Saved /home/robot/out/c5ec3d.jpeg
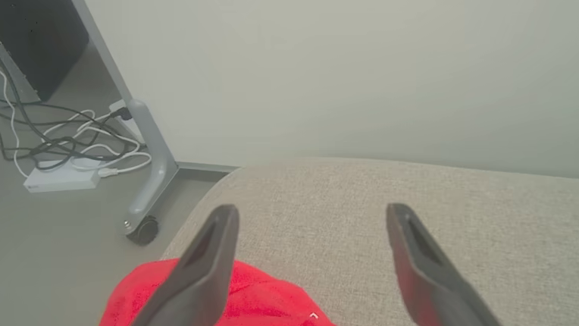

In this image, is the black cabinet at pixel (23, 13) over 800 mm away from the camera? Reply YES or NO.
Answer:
YES
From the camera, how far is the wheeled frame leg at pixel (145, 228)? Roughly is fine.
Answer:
Approximately 776 mm
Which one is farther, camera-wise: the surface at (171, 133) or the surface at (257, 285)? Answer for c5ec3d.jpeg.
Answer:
The surface at (171, 133)
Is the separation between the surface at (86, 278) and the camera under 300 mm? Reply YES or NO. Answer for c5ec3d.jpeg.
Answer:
NO
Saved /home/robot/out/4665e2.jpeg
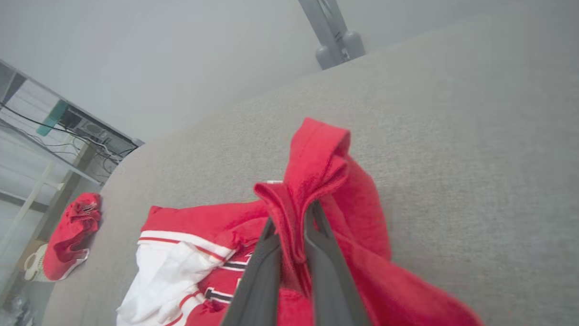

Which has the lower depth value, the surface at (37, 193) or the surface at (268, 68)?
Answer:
The surface at (268, 68)
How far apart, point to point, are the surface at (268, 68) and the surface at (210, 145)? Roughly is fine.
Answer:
Approximately 379 mm
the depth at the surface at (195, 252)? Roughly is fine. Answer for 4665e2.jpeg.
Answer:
Approximately 217 mm
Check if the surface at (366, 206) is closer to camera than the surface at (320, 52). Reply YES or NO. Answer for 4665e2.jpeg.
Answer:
YES
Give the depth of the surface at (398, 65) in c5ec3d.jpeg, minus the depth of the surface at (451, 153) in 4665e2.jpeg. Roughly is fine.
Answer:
369 mm
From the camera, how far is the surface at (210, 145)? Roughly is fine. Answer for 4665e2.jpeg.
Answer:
Approximately 370 mm
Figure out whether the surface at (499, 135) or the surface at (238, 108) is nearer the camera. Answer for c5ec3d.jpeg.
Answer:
The surface at (499, 135)
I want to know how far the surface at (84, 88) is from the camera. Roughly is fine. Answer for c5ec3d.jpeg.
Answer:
Approximately 1346 mm
